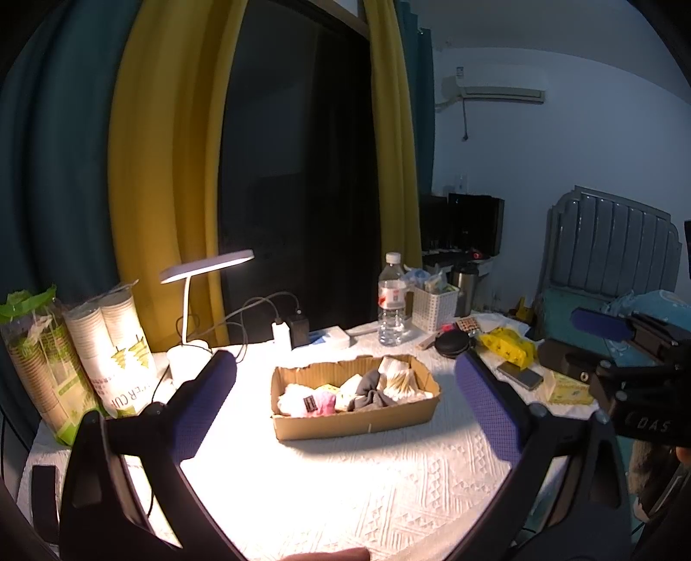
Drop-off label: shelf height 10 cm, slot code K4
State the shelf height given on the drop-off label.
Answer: The shelf height is 10 cm.
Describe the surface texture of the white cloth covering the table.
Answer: Raised, quilted-looking pattern
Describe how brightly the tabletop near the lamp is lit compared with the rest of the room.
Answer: Much brighter, nearly washed out
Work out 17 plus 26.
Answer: 43
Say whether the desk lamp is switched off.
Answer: No, it is on
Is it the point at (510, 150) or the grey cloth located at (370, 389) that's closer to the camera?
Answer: the grey cloth located at (370, 389)
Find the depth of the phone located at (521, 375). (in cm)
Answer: approximately 45.3 cm
